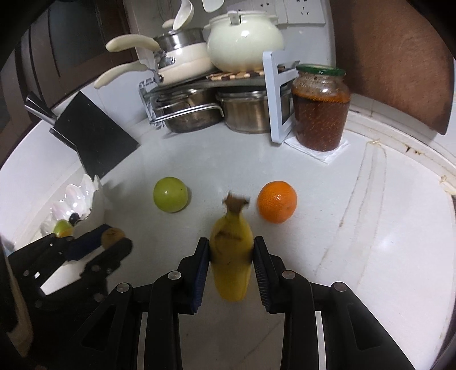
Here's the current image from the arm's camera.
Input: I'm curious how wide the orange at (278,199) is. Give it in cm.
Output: 4.2 centimetres.
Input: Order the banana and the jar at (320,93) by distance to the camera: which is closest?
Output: The banana.
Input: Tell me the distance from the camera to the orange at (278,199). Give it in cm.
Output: 17.3 centimetres.
